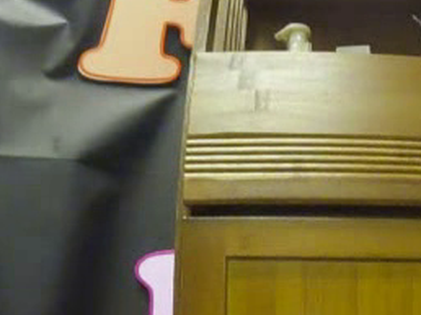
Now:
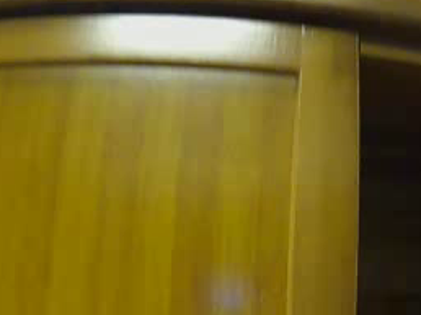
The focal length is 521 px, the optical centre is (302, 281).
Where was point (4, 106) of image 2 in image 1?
[305, 294]
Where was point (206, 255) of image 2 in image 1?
out of view
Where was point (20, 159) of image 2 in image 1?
out of view
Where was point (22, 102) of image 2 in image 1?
[319, 291]
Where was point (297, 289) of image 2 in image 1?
out of view
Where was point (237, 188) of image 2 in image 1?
out of view
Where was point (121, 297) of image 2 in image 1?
out of view
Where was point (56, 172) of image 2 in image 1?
out of view
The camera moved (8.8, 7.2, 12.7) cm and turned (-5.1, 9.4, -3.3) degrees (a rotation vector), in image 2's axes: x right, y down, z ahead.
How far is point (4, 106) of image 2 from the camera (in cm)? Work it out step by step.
In image 1: (305, 294)
Lens distortion: too large to triangulate
Depth by eye ≈ 20.4 cm
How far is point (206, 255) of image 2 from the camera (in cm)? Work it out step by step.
In image 1: out of view, so can't triangulate
Depth by eye ≈ 22.8 cm
